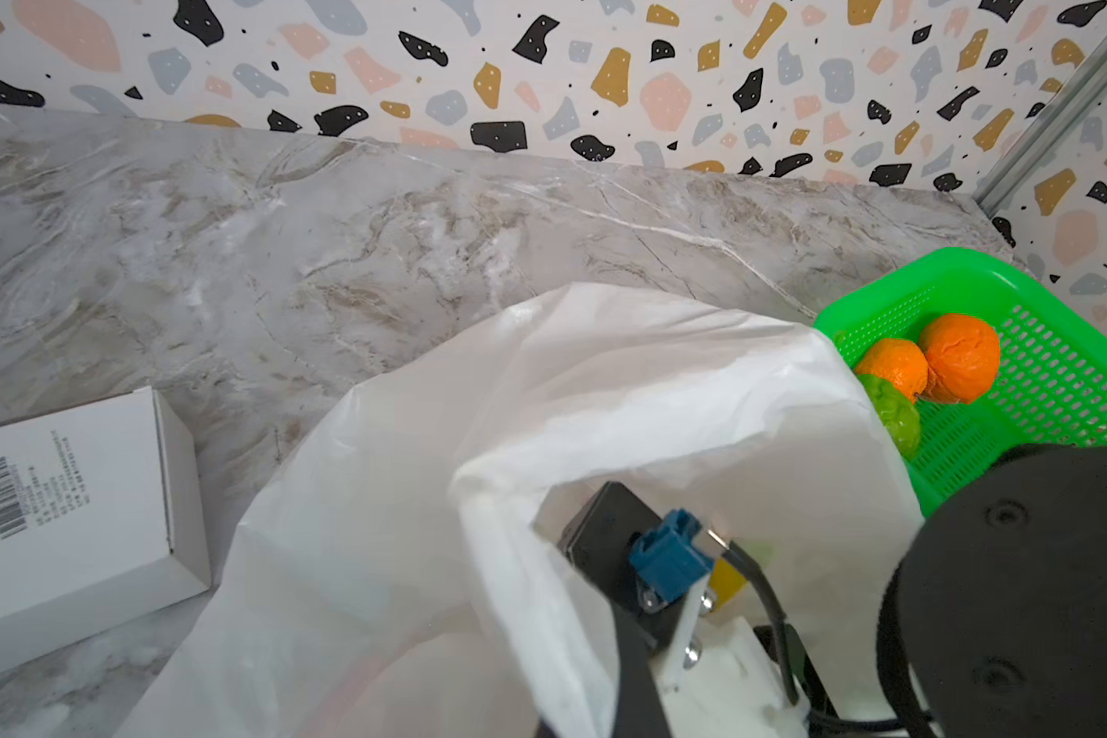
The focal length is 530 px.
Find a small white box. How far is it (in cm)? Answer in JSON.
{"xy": [48, 537], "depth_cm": 22.8}
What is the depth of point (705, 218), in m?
0.548
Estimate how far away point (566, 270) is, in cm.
45.9
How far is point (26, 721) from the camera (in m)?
0.230
